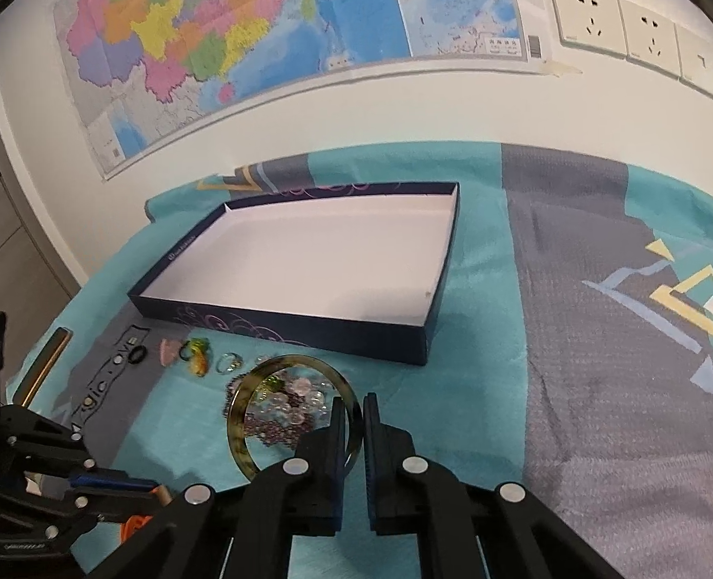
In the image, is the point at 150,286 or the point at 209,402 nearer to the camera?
the point at 209,402

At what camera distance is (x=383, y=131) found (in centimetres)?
37.5

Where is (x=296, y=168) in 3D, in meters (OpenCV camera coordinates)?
(-0.086, -0.177, 0.429)

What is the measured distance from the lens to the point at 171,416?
17.8 cm

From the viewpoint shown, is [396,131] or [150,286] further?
[396,131]

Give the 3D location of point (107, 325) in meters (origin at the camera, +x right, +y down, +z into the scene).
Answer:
(-0.304, 0.033, 0.295)

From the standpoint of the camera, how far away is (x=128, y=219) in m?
0.682

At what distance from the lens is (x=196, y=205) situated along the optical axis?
20.88 inches

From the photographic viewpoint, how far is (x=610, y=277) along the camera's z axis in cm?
18.4

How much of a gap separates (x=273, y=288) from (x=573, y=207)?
0.306 m

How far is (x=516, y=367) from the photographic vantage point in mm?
155

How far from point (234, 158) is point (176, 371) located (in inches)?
15.40

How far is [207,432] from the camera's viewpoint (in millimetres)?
164

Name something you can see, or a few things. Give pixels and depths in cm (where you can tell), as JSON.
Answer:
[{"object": "dark blue box lid", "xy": [298, 327], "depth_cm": 18.5}, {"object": "mottled yellow-brown bangle", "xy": [237, 425]}]

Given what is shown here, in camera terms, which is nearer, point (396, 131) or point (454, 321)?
point (454, 321)

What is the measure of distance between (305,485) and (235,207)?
15.25 inches

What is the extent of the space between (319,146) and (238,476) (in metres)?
0.413

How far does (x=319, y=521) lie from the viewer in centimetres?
5.8
